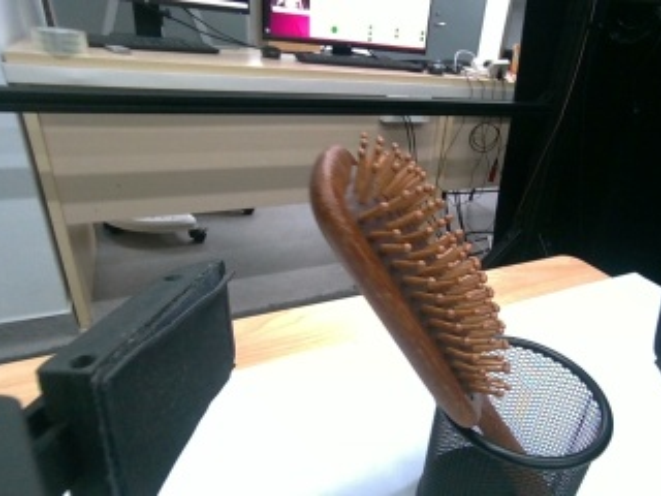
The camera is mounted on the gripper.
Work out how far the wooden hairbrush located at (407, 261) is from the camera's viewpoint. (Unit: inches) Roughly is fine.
about 6 inches
